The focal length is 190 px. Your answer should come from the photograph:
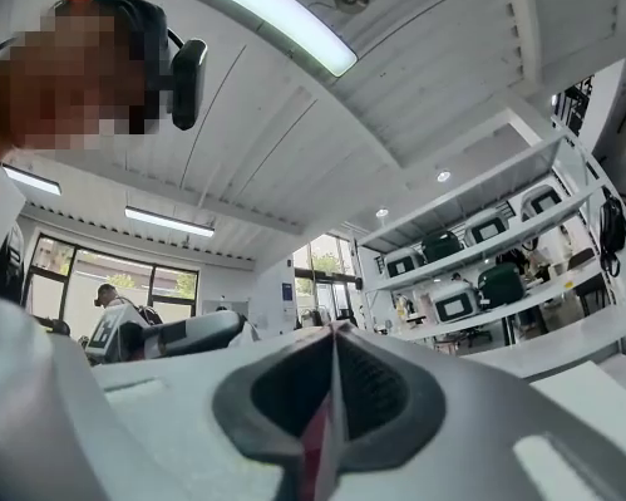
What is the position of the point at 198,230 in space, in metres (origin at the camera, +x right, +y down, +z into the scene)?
(-1.594, -0.257, 2.462)

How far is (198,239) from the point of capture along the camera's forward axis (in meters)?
3.518

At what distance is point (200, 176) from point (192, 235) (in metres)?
1.683

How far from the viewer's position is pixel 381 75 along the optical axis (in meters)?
1.179

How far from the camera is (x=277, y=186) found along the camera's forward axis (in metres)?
2.435

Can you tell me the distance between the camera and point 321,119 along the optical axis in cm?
160.3

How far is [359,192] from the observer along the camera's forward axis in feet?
8.298

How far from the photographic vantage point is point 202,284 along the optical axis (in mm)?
3924

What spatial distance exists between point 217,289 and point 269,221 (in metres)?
2.228

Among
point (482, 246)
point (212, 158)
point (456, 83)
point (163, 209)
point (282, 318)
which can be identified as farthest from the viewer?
point (282, 318)

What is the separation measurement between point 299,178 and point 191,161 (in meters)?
1.317

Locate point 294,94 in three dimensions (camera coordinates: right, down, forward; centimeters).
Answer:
(-19.8, -134.5, 134.9)

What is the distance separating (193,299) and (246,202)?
281.7 centimetres

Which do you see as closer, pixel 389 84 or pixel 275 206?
pixel 389 84

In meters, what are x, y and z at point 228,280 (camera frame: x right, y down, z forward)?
(-1.967, 0.714, 4.306)

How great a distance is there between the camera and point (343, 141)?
72.83 inches

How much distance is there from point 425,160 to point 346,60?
1.450m

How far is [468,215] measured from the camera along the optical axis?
141.6cm

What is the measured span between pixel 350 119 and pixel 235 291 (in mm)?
4155

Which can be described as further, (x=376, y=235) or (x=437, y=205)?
(x=376, y=235)

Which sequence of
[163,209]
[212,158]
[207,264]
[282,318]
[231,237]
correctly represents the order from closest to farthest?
1. [212,158]
2. [163,209]
3. [231,237]
4. [207,264]
5. [282,318]

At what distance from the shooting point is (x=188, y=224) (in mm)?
2335

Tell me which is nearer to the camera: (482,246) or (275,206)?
(482,246)
